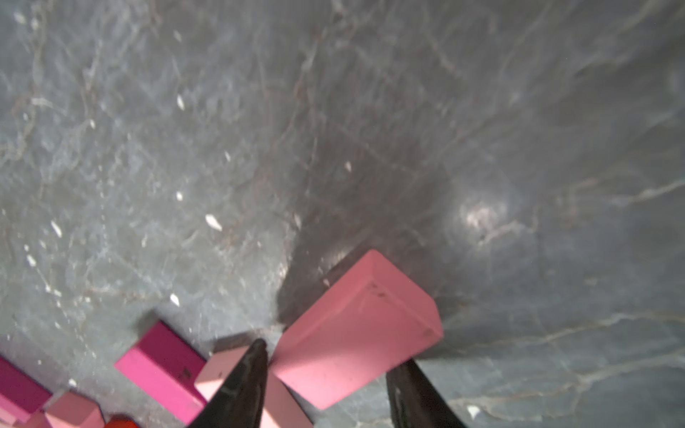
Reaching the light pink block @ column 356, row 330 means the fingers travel 0.3 inches right, 0.9 inches up and 0.4 inches back.
